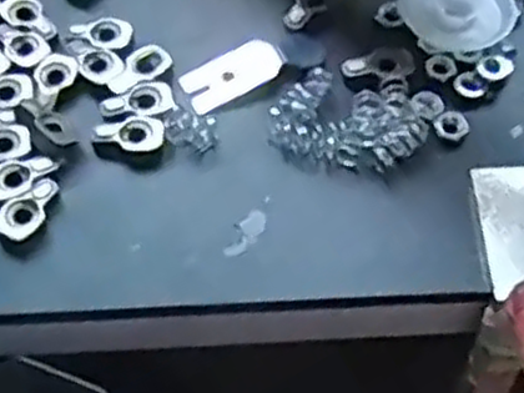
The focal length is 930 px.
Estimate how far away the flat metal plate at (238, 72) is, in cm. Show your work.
Edges: (188, 100), (281, 53)
Physical size ≈ 4.5 cm
Size in pixels = √((281 - 188)² + (100 - 53)²) = 104 px
Depth = focal length × physical size / size in pixels = 930 × 4.5 / 104 = 40.2 cm
